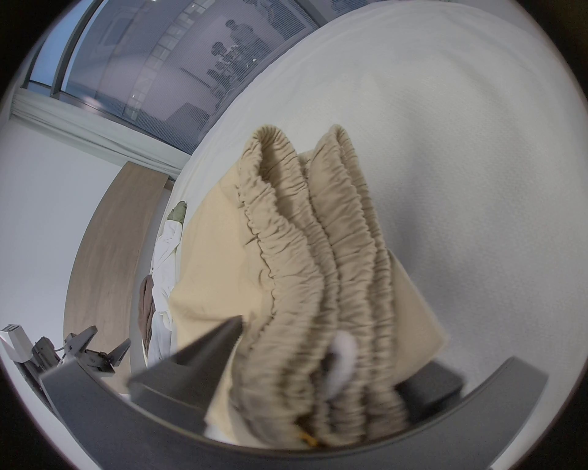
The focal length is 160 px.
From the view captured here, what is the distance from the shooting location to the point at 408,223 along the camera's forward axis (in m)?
0.065

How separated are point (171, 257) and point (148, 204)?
0.907 metres

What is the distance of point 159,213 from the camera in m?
0.888

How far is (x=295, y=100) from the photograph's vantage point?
0.566 feet

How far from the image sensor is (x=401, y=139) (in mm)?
73

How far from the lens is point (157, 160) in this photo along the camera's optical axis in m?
0.858

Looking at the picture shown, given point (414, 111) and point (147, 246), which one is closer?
point (414, 111)

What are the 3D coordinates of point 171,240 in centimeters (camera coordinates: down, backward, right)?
(1.2, -33.6, -30.4)

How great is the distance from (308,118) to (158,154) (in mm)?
1279

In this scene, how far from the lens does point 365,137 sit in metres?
0.091

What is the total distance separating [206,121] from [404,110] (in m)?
1.311

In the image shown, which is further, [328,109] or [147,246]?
[147,246]

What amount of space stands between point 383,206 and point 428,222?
2.5 centimetres

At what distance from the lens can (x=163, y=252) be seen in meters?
0.328

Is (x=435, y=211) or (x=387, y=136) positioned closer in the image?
(x=435, y=211)

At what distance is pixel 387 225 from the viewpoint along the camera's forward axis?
0.239ft

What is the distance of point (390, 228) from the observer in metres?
0.071

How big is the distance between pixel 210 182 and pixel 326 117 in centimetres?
27.7

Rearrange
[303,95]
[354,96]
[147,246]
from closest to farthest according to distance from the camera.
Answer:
[354,96] → [303,95] → [147,246]

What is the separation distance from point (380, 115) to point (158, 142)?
51.65 inches

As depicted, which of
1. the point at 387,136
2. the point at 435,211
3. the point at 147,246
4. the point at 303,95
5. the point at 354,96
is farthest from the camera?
the point at 147,246

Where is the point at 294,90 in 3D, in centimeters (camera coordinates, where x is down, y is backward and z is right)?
(-22.8, -19.4, 0.2)

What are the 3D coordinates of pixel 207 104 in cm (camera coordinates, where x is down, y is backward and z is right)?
(-88.8, -79.3, -57.8)
